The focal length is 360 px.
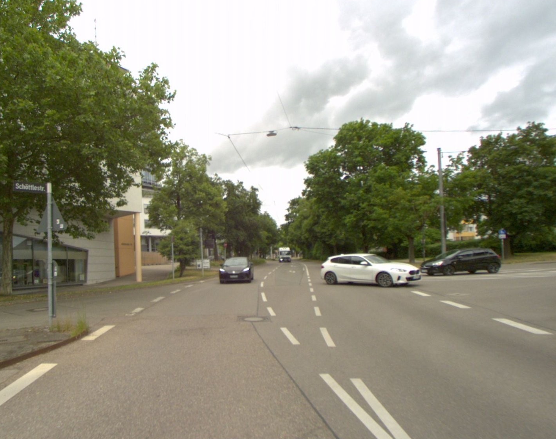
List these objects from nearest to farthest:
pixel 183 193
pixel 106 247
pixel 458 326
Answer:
pixel 458 326 < pixel 106 247 < pixel 183 193

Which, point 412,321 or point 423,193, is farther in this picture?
point 423,193

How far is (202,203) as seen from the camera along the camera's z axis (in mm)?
30008

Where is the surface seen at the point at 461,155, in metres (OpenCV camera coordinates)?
(14.08, -4.85, 33.60)

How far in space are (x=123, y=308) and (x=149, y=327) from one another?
12.3 feet

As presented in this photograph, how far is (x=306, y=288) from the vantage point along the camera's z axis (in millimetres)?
20353

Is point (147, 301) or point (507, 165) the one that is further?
point (507, 165)

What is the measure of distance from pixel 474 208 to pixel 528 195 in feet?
18.1

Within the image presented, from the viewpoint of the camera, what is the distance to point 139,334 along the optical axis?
7.08m

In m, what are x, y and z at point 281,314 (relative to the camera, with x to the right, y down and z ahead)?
(0.01, 2.95, 11.04)

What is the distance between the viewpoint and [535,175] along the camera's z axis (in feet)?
114

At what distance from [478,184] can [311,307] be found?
92.7ft

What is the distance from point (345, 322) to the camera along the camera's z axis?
31.8 feet

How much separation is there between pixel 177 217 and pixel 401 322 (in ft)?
75.5

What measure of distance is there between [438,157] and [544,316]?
23785 millimetres

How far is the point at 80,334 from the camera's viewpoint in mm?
6122

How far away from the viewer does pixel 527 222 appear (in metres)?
33.8

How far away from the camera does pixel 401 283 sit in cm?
1607

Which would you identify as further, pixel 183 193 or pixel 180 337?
pixel 183 193

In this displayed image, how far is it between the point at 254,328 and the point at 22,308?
8779mm

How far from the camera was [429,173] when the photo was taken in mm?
33785

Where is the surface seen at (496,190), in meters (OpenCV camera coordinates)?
(17.68, -2.15, 35.43)

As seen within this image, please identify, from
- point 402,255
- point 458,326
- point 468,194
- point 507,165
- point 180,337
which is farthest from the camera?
point 402,255
